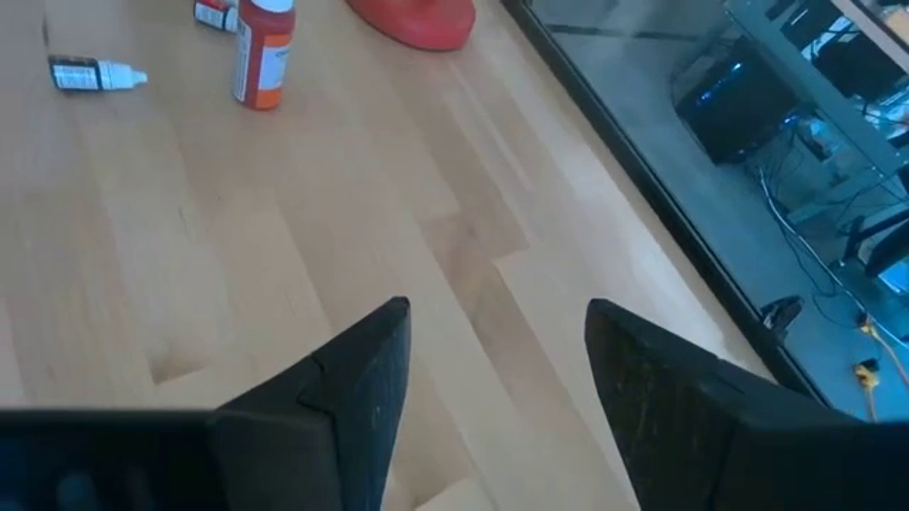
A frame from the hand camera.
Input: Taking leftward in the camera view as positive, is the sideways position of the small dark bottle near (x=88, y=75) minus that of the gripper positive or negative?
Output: Positive
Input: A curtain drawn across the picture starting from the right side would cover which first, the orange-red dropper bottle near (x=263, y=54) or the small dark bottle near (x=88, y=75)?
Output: The orange-red dropper bottle
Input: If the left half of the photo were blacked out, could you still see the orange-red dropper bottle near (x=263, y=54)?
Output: No
